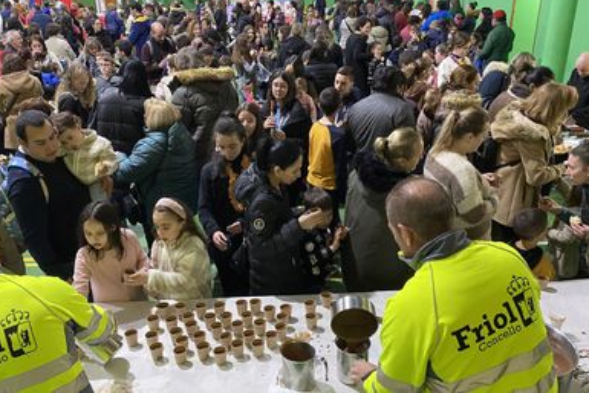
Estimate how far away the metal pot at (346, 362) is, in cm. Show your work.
Edges: (352, 343), (352, 386)
Physical size ~ 16.4 cm
Size in the image = 386 - 343 = 43 px
Focal length ~ 530 px
Distance = focal length * physical size / size in the image = 530 * 16.4 / 43 = 202.1 cm
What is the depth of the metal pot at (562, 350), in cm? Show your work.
Edges: (549, 325), (560, 376)
Physical size ~ 18.6 cm
Size in the image = sqrt((560 - 549)**2 + (376 - 325)**2) = 52 px
Distance = focal length * physical size / size in the image = 530 * 18.6 / 52 = 189.6 cm
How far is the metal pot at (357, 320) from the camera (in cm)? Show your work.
Edges: (330, 320), (379, 320)
Physical size ~ 20.2 cm
Size in the image = 379 - 330 = 49 px
Distance = focal length * physical size / size in the image = 530 * 20.2 / 49 = 218.5 cm
